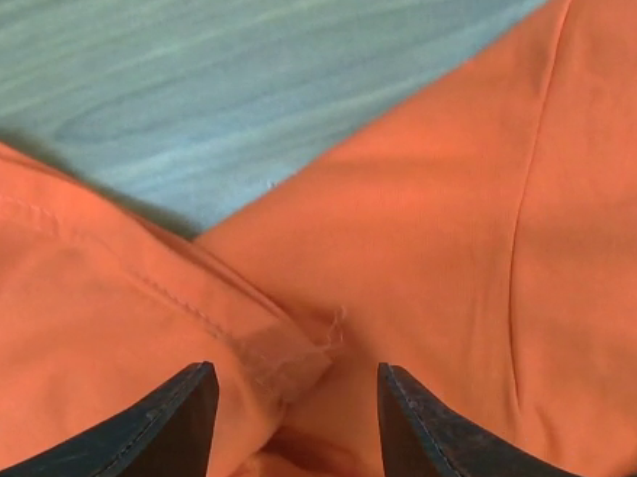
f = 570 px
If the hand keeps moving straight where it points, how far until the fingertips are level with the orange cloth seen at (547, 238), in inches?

1.0 in.

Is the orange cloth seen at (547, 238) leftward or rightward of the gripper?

Right.

